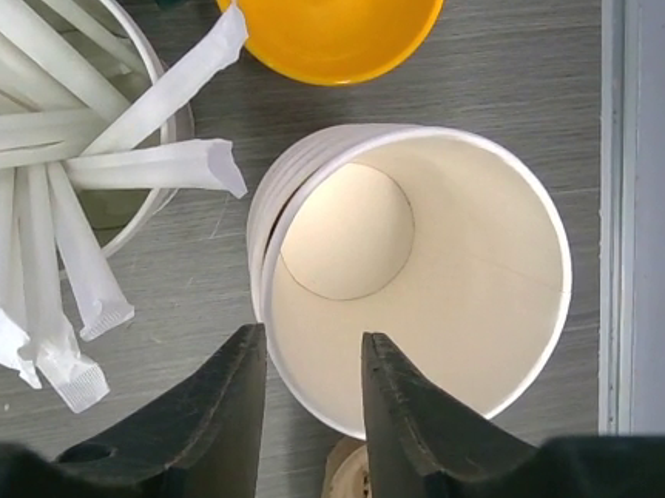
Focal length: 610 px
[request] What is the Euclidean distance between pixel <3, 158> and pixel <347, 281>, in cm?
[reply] around 16 centimeters
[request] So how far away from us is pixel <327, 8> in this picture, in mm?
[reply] around 319 millimeters
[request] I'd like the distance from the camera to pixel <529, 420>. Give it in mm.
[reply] around 401 millimeters
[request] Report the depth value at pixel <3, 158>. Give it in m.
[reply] around 0.21 meters
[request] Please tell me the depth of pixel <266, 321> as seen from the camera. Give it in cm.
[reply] around 16 centimeters
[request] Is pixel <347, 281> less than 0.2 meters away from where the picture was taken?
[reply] no
